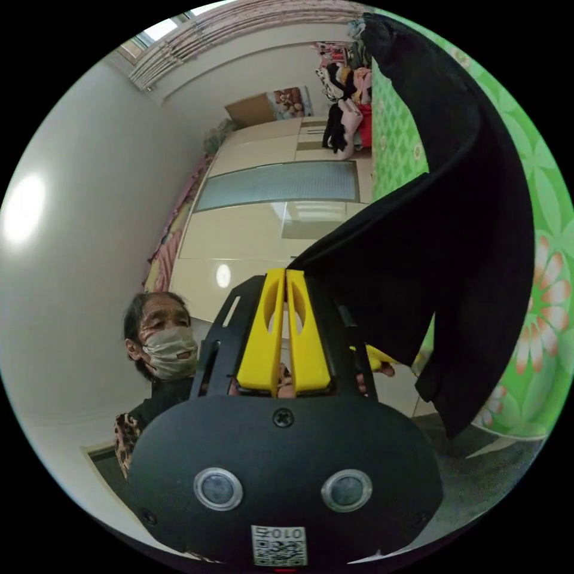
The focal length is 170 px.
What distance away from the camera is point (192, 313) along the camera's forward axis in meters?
1.35

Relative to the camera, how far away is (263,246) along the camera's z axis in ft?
4.05
